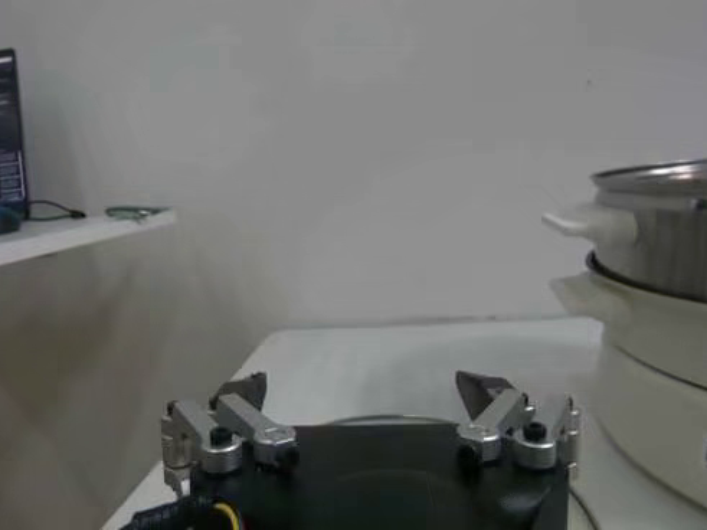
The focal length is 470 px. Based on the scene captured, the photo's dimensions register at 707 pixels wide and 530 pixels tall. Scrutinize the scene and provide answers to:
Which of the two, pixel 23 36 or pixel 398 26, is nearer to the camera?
pixel 398 26

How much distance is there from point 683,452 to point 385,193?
19.03 inches

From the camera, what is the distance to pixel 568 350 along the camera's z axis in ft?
1.925

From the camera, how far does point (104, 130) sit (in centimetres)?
74.5

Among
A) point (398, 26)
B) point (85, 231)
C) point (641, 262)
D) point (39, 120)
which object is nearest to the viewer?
point (641, 262)

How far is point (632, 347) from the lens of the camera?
1.137ft

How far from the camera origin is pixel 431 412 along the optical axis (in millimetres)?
471

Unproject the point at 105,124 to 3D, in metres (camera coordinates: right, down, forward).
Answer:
(-0.397, -0.225, 0.743)

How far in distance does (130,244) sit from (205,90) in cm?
28.3

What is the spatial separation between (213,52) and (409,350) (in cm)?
51.7

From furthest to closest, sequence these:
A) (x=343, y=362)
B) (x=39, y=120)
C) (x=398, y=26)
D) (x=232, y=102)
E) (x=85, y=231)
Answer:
(x=39, y=120) → (x=232, y=102) → (x=398, y=26) → (x=343, y=362) → (x=85, y=231)

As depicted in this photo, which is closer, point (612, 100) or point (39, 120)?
point (612, 100)

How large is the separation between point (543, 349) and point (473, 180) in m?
0.250

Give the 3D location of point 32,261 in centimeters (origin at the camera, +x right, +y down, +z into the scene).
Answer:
(-57.0, -0.6, 81.5)

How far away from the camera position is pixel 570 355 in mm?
572

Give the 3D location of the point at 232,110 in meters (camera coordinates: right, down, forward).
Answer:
(-0.183, -0.233, 0.710)

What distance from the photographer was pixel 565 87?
0.639 m

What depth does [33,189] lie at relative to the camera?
78.2 cm

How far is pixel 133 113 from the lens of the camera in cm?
73.3

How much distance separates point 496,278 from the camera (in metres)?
0.707

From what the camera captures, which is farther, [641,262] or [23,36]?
[23,36]

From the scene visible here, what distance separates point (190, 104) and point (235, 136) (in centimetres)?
8.5

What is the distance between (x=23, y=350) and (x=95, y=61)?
539 millimetres
